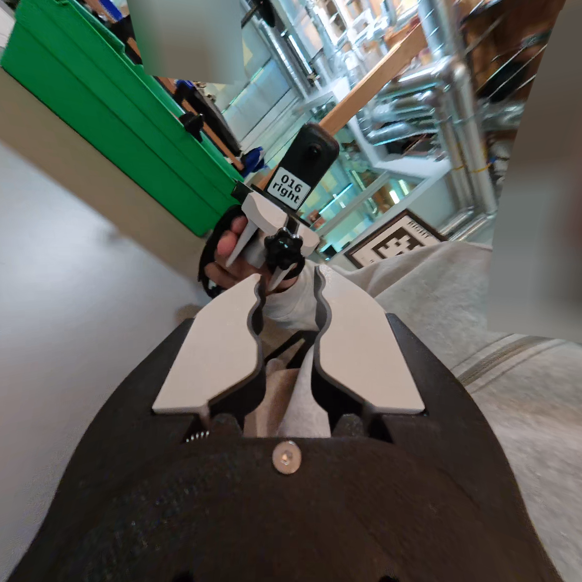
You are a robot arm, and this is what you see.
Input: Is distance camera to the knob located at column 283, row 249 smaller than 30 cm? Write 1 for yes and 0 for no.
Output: 1
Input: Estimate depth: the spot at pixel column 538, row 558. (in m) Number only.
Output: 0.041
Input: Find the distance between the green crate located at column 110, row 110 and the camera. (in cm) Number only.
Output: 29.1
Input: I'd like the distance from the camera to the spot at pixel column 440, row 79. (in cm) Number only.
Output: 199.8
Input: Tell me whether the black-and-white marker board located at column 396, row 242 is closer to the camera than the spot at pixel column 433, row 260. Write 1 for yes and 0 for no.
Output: 0
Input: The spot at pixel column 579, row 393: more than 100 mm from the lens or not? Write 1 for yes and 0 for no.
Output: 1
